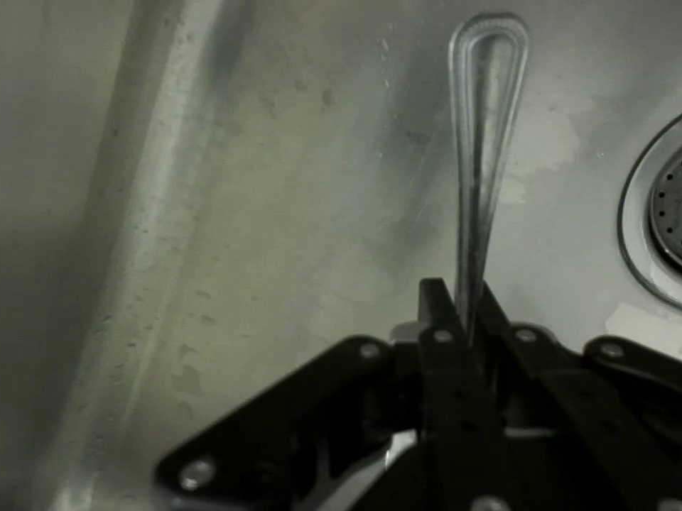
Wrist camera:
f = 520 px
Operator: What's the camera-distance offset of the surface at <621, 307> beyond the surface at <354, 350> in mm? Digits only.
Robot: 151
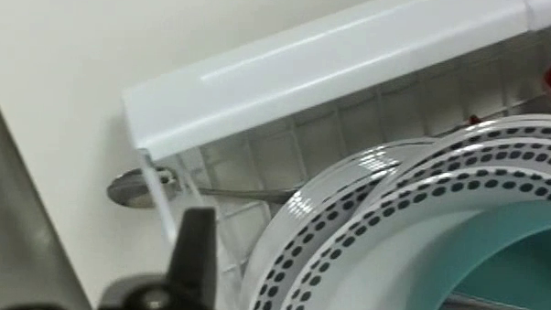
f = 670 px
Operator: What's the camera-distance offset of the surface at <469, 144> beyond the surface at <149, 302> in mm? Digits only.
Robot: 328
